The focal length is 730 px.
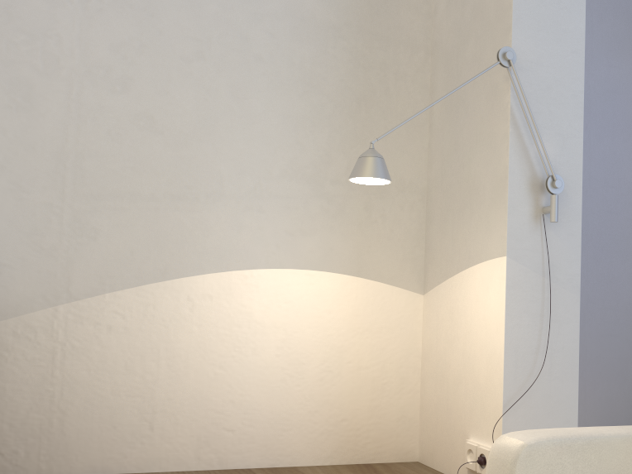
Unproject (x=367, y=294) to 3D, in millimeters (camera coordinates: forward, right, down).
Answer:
(3368, 239, 264)

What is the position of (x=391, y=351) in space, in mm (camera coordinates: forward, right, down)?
(3379, 352, 531)

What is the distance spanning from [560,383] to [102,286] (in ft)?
6.15

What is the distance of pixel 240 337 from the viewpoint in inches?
125

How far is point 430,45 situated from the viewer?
3.57 m

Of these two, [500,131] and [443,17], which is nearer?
[500,131]

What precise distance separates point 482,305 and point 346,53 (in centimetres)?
134

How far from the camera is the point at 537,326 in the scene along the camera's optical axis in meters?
2.81

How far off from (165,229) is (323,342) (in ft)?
2.79

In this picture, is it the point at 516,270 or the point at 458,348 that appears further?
the point at 458,348

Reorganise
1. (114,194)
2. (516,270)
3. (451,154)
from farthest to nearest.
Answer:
(451,154), (114,194), (516,270)

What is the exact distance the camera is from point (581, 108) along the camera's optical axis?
2962 mm

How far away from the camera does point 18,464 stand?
2865 millimetres

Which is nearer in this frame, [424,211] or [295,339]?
[295,339]

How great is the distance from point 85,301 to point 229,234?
647mm

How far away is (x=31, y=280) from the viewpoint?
2937mm

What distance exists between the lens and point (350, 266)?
335 centimetres

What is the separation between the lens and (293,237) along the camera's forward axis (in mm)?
3281

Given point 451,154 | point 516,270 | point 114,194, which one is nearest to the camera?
point 516,270

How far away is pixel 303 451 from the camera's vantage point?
321 cm

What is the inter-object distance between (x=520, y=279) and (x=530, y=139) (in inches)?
21.9

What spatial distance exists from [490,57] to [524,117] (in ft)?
1.08

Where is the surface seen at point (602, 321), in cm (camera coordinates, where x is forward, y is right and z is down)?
(518, 207, 61)
